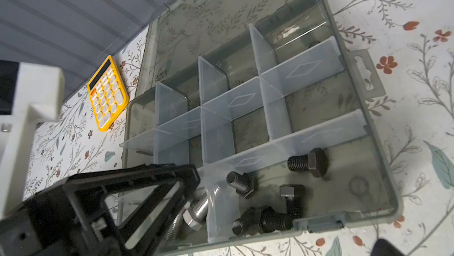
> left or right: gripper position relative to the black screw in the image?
left
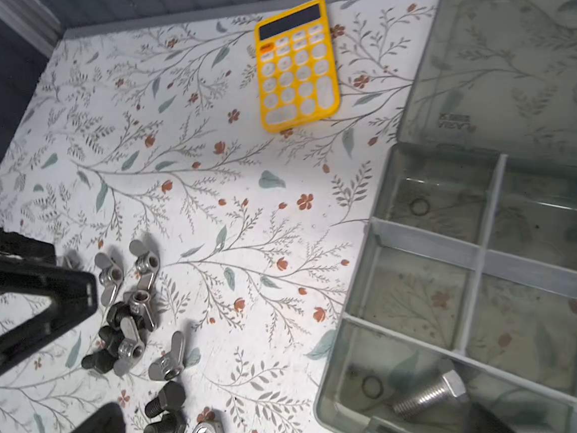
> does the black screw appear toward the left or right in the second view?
left
